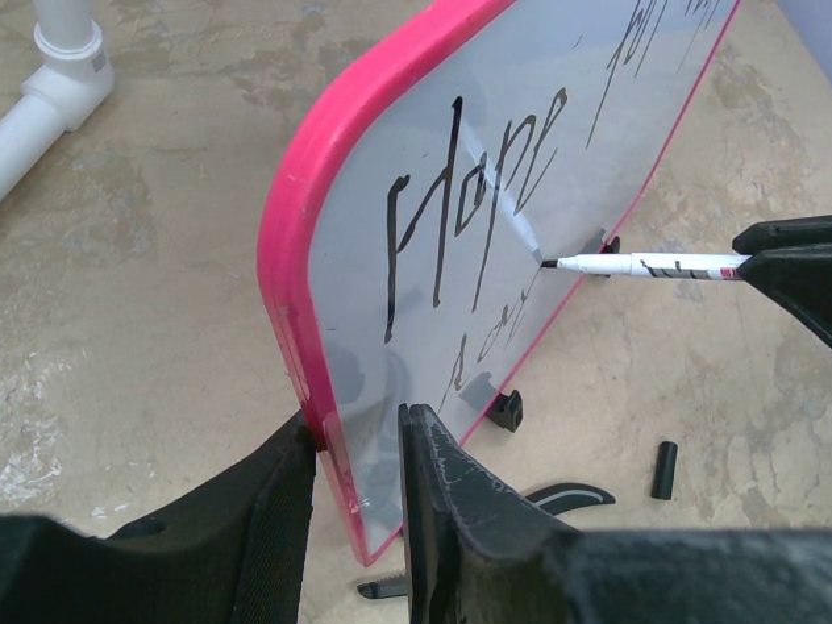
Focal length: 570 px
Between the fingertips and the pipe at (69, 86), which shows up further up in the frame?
the pipe at (69, 86)

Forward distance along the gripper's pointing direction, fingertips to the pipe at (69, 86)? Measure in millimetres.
231 mm

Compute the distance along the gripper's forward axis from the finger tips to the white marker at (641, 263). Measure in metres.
0.088 m

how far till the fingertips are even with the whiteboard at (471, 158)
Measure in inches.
0.7 in

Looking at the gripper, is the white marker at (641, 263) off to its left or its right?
right

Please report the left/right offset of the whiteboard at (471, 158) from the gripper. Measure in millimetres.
23 mm right

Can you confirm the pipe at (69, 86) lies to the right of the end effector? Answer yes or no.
no

